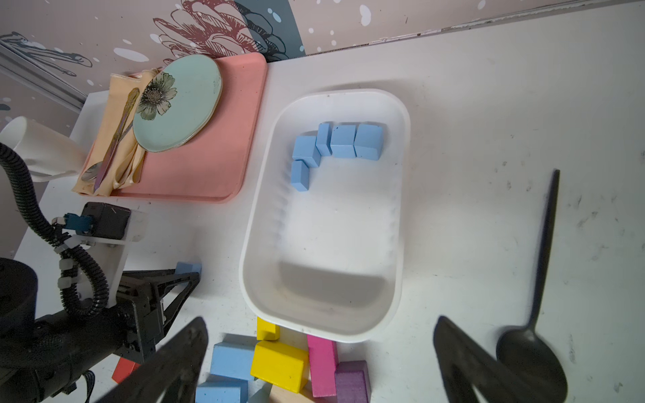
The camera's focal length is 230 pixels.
Find which of the point at <190, 57> and the point at <558, 95> lies farther from the camera.
A. the point at <190, 57>
B. the point at <558, 95>
A
So how far away from us is the point at <368, 332> in this picture?
A. 30.0 cm
B. 19.0 cm
C. 12.1 cm
B
How far apart are the point at <368, 332> and the point at <455, 80> in real space, point to point?
A. 14.5 cm
B. 31.0 cm
B
How do the point at <489, 186> and the point at <455, 80> compare, which is closer to the camera?
A. the point at <455, 80>
B. the point at <489, 186>
B
Between the point at <91, 133> and the point at <544, 101>, which is further from where the shot was taken?
A. the point at <91, 133>
B. the point at <544, 101>
A
distance from the point at <190, 57> to the point at <489, 186>?
A. 54.1 cm
B. 100.6 cm
C. 186.9 cm
D. 29.1 cm
A
